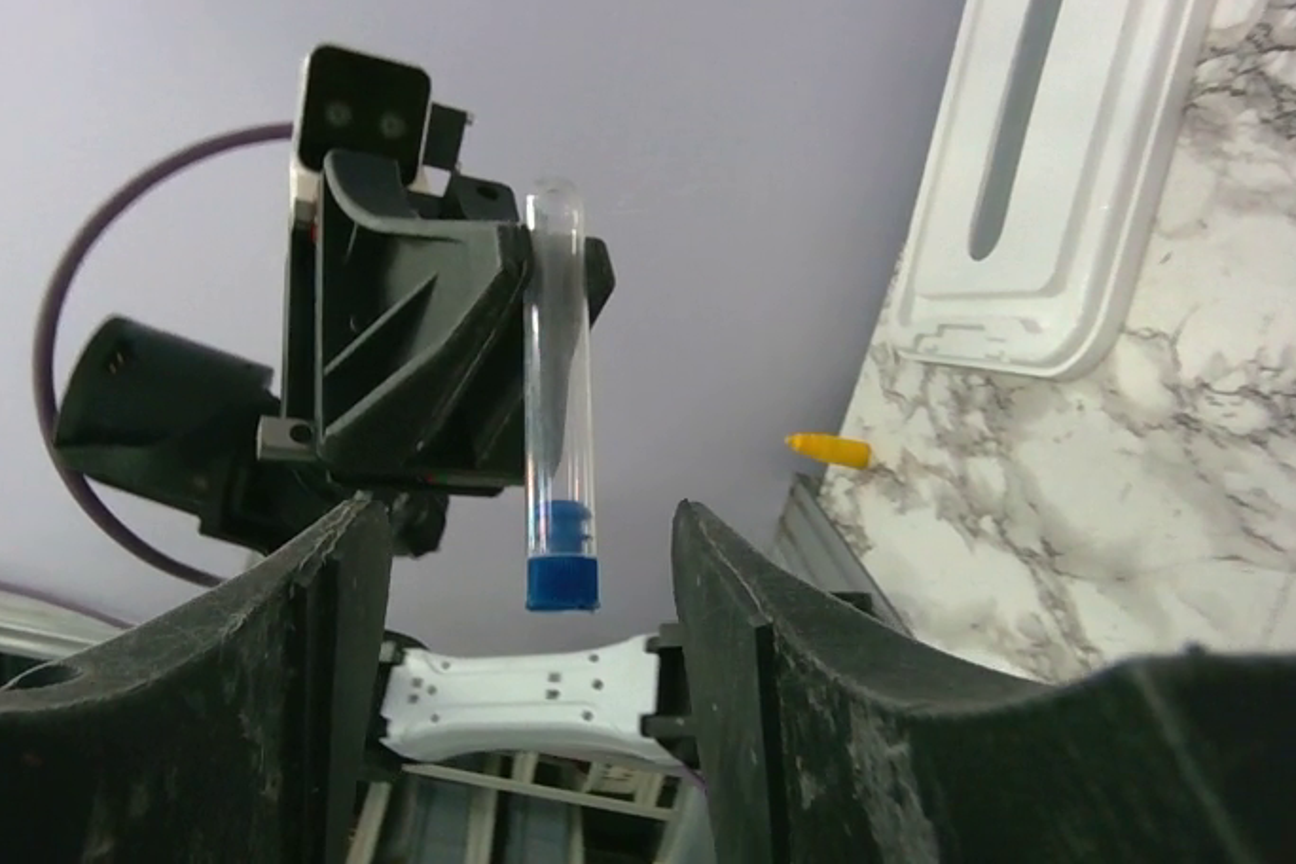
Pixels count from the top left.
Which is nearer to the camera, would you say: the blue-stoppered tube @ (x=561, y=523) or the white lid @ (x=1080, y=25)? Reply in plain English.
The blue-stoppered tube is closest.
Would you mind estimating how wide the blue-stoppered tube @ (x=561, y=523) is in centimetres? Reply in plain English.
About 1.2 centimetres across.
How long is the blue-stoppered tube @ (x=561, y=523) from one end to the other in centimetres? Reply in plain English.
Probably 7.9 centimetres.
